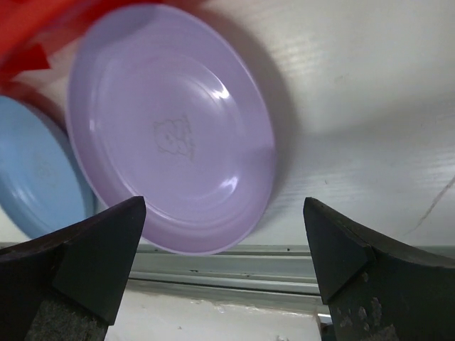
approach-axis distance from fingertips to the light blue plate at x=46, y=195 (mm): 124
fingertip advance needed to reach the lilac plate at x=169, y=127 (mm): 98
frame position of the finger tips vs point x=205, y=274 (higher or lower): higher
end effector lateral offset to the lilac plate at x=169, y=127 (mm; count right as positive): -49
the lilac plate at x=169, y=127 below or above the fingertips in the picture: above
